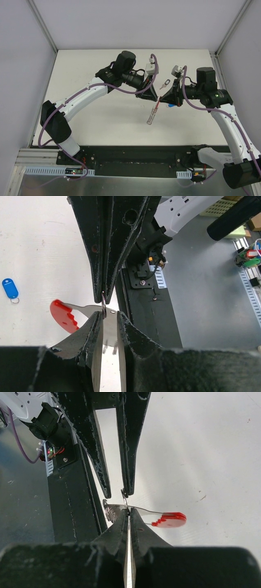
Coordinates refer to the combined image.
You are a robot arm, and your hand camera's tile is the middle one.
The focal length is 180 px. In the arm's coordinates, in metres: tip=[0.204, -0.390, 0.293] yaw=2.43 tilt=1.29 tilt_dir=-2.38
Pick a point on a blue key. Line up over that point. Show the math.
Blue key: at (10, 288)
Where the gripper would land: (71, 349)
Offset right in the picture ~ -0.140 m
Offset up in the picture ~ 0.117 m
Picture right, in the arm's axes = (cos(yaw), sin(yaw)) = (cos(2.43), sin(2.43)) = (-0.757, 0.653)
Picture up, in the arm's axes = (-sin(yaw), cos(yaw)) = (-0.653, -0.757)
Move = offset right * picture right + offset up * picture up = -0.140 * (-0.757, 0.653) + 0.117 * (-0.653, -0.757) = (0.030, -0.180) m
Target = tip + move = (0.204, -0.390) + (0.030, -0.180) = (0.234, -0.570) m
Length of the move = sqrt(0.030**2 + (-0.180)**2) = 0.182 m
Already lined up (within 0.02 m)? 0.182 >= 0.02, so no
